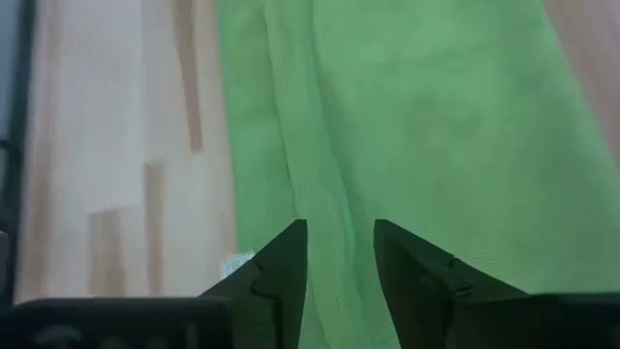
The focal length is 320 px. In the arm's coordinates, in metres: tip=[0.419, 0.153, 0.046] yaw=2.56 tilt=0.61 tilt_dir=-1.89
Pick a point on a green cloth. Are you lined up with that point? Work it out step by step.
Green cloth: at (412, 121)
Spot straight below the gripper: (351, 236)
Gap right in the image ≈ 0.038 m
Gap up in the image ≈ 0.067 m
Image right, in the arm's axes = (cos(yaw), sin(yaw)) = (cos(2.56), sin(2.56)) = (-0.836, 0.549)
Image up, in the arm's axes = (-sin(yaw), cos(yaw)) = (-0.549, -0.836)
Move = gap right × image right + gap up × image up = 0.038 × (-0.836, 0.549) + 0.067 × (-0.549, -0.836) = (-0.069, -0.035) m
Goal = tip + move = (0.419, 0.153) + (-0.069, -0.035) = (0.350, 0.118) m
Length of the move = √((-0.069)² + (-0.035)²) = 0.077 m
Lined up (within 0.02 m)? 0.077 ≥ 0.02, so no
